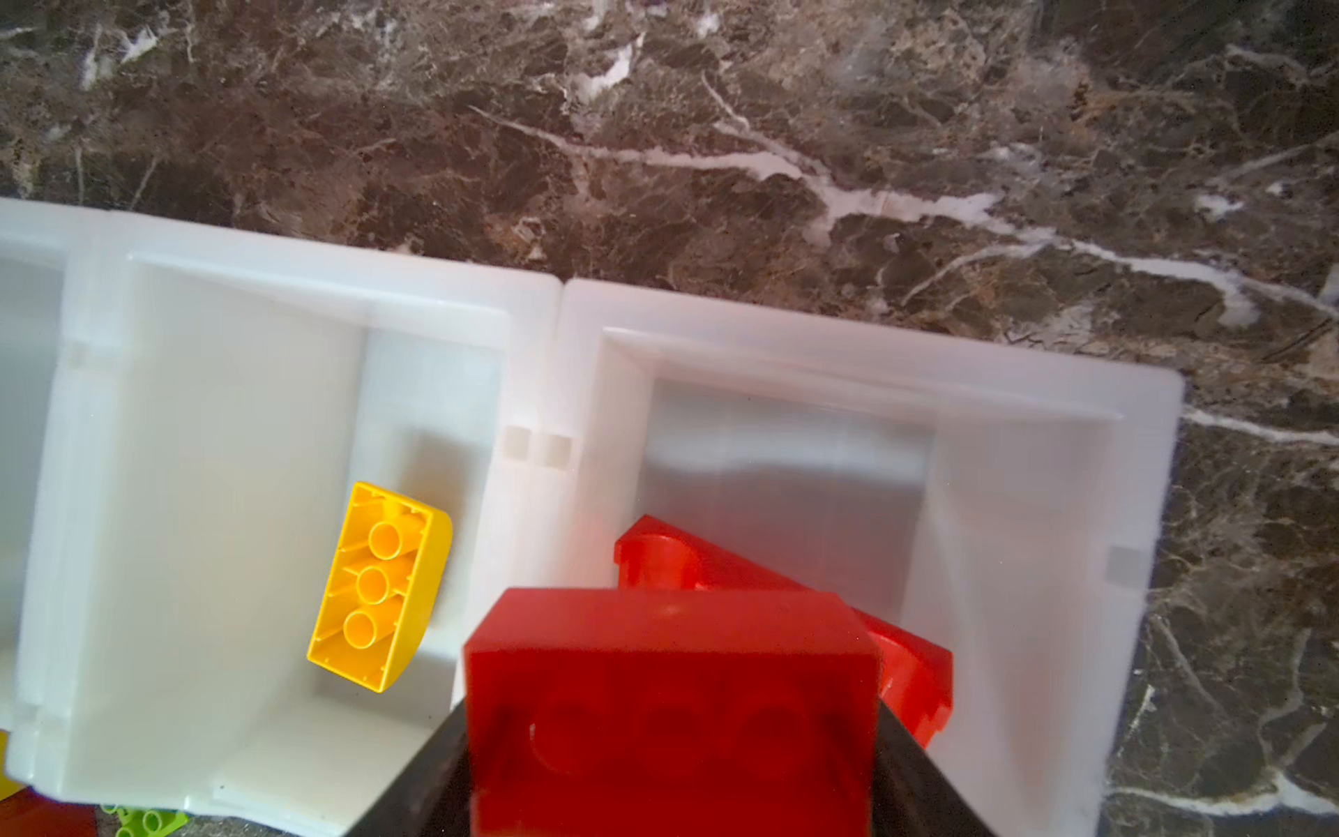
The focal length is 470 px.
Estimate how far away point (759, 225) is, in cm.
17.1
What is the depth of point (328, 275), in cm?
10.8
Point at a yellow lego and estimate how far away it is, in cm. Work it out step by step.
Position in the image: (392, 550)
Opposite edges: (355, 681), (407, 497)
Span in the image = √((407 − 355)² + (681 − 497)²) = 191 px
Real span ≈ 6.3 cm
Depth = focal length × real span ÷ span in the image = 470 × 6.3 ÷ 191 = 15.5 cm
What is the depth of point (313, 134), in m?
0.196
